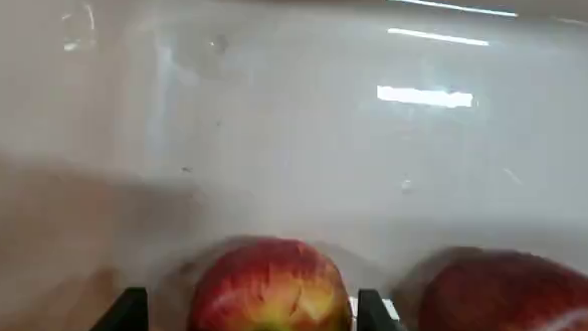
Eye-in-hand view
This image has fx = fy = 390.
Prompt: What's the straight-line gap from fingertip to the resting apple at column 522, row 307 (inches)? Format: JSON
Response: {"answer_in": 3.8}

